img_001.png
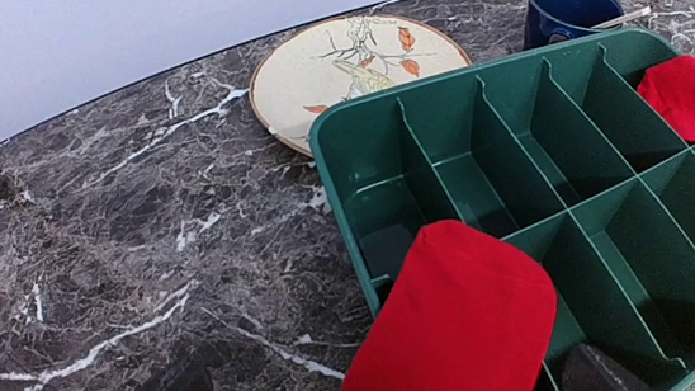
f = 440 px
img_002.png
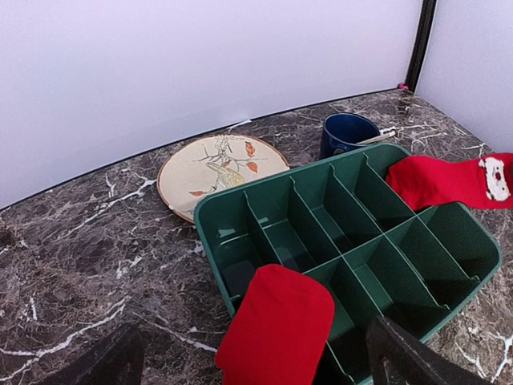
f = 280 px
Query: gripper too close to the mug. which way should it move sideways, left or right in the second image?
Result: left
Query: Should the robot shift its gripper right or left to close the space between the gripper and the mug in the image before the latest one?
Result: right
